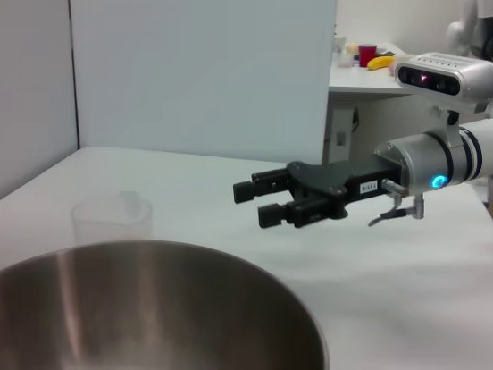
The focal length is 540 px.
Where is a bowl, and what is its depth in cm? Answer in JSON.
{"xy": [128, 307], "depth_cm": 39.0}
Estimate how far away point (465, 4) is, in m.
2.106
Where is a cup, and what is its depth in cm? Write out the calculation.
Pixel: (113, 217)
Edges: (71, 221), (151, 213)
Apparent size = √((151 − 71)² + (221 − 213)²) = 80 px
Physical size ≈ 6.9 cm
Distance from the camera = focal length × physical size / apparent size = 540 × 6.9 / 80 = 46.6 cm
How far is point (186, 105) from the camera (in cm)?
85.2
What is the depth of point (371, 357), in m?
0.418
